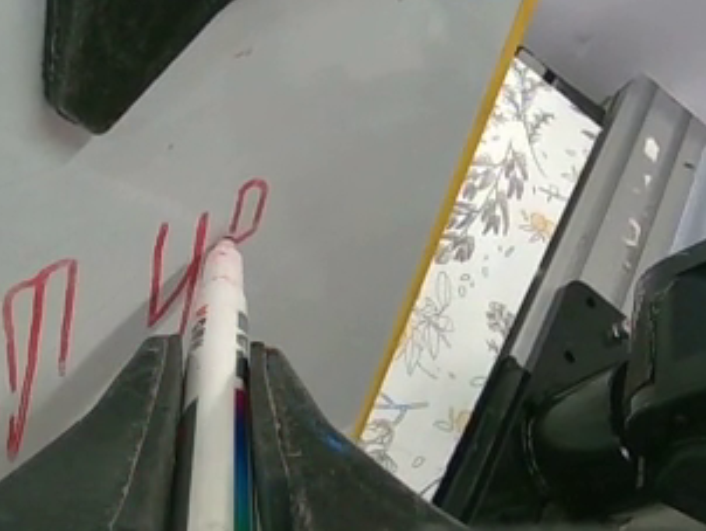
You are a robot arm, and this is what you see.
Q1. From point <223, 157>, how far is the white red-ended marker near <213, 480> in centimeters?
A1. 8.9 cm

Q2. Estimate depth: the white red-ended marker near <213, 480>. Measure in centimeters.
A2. 10.7 cm

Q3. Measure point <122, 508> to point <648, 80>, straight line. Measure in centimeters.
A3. 60.7 cm

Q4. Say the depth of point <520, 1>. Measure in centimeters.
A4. 25.0 cm

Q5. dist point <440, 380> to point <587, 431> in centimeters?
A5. 6.9 cm

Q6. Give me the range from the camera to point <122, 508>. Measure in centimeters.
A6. 7.9 cm

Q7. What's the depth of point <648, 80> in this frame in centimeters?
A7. 63.0 cm

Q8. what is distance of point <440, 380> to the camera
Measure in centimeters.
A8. 43.7 cm

